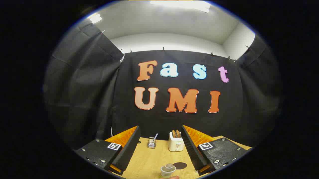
Input: In this picture, how far from the camera is the white toaster located at column 176, row 141?
[a] 48.7cm
[b] 25.4cm
Output: a
Input: When you look at this photo, can you tell me which of the two, the surface at column 138, row 41 or the surface at column 178, row 128, is positioned farther away from the camera that took it?
[a] the surface at column 178, row 128
[b] the surface at column 138, row 41
Output: b
Input: Need depth of the surface at column 219, row 103 from the camera.
[a] 39.5cm
[b] 148.0cm
[c] 286.4cm
[d] 76.5cm
Output: d
Input: How much distance separates the camera from the surface at column 162, row 34?
[a] 82.5cm
[b] 146.4cm
Output: b
